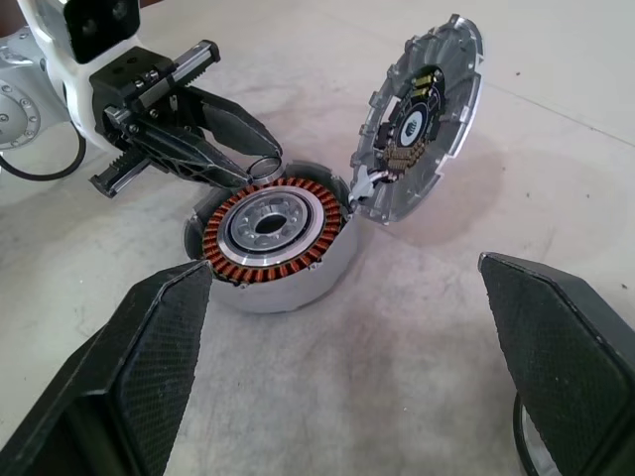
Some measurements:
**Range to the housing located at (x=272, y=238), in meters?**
Roughly 0.198 metres

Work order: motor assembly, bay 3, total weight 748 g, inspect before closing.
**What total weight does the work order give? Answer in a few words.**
748 g

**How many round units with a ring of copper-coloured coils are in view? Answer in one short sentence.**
There is one round unit with copper-coloured coils.

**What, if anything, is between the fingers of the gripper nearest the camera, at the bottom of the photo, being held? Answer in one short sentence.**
The nearest gripper is open and isn't holding anything.

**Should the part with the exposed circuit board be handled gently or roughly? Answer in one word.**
Gently

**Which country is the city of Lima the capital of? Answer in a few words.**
Peru

